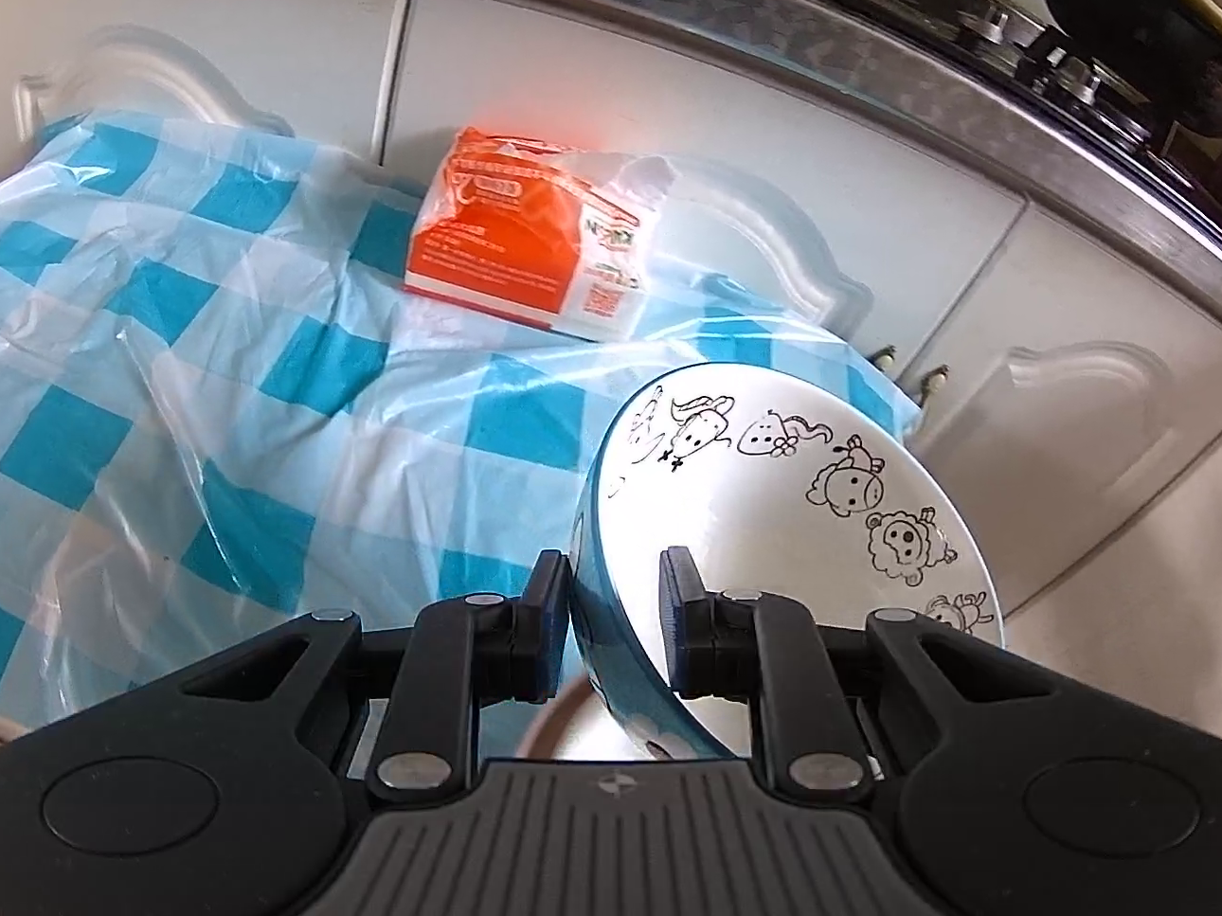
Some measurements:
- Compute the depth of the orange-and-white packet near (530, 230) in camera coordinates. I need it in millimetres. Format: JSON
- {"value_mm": 328}
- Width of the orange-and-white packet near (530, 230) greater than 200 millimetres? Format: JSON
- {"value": false}
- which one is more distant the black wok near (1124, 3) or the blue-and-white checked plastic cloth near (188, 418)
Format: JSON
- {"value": "black wok"}
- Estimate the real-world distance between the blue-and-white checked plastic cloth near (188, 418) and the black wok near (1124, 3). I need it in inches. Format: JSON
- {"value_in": 27.6}
